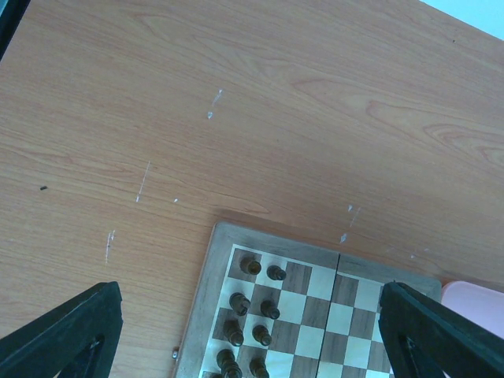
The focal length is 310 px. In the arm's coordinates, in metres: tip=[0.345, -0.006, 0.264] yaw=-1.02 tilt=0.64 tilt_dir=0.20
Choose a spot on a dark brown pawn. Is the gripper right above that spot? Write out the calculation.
Dark brown pawn: at (260, 332)
Where the gripper would land: (195, 259)
Gap right in the picture: about 0.063 m
Gap up in the picture: about -0.071 m
Picture right, in the arm's axes = (cos(yaw), sin(yaw)) = (cos(-1.02), sin(-1.02)) = (0.523, -0.852)
Picture up, in the arm's axes = (-sin(yaw), cos(yaw)) = (0.852, 0.523)
Move = gap right * picture right + gap up * picture up = 0.063 * (0.523, -0.852) + (-0.071) * (0.852, 0.523) = (-0.028, -0.091) m
Target = tip + move = (0.345, -0.006) + (-0.028, -0.091) = (0.317, -0.097) m
Length of the move = sqrt((-0.028)^2 + (-0.091)^2) = 0.095 m
Lined up (within 0.02 m)? 0.095 >= 0.02, so no
